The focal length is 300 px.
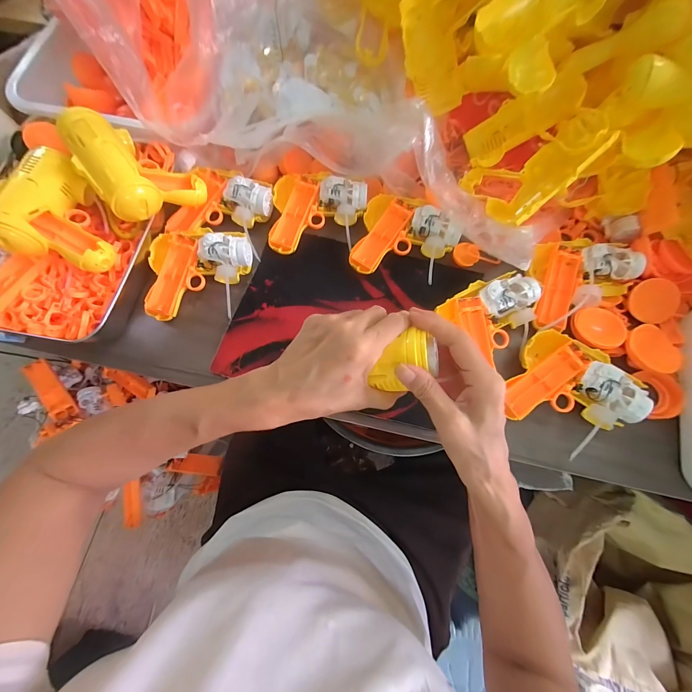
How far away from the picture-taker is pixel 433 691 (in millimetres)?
207

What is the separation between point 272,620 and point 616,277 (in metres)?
0.523

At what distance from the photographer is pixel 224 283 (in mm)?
405

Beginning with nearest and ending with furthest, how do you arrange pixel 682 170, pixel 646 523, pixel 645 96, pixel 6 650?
1. pixel 6 650
2. pixel 645 96
3. pixel 682 170
4. pixel 646 523

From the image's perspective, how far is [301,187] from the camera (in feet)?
1.423

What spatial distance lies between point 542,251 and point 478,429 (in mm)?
317

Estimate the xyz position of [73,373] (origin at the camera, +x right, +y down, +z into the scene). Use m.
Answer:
(-0.494, 0.050, 0.546)

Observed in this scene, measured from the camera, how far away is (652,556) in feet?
2.224

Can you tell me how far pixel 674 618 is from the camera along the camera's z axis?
0.697 m

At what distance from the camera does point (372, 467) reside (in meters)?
0.564

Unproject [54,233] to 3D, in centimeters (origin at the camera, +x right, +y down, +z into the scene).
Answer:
(-35.2, -13.5, 36.3)

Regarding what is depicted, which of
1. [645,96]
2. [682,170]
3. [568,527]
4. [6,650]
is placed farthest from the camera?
[568,527]

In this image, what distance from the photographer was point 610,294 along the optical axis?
399 millimetres

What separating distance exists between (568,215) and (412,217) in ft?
0.760

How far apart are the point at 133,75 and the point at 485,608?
65.2 cm

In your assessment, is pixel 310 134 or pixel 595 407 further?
pixel 310 134

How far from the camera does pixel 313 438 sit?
0.548 meters

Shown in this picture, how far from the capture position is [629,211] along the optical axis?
398 mm

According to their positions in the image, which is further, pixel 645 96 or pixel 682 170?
pixel 682 170

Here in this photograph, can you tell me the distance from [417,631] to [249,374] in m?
0.336

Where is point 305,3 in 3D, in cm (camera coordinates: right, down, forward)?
(-5.5, -46.5, 40.8)

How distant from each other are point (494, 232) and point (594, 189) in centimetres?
19.5

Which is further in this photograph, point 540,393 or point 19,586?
point 540,393
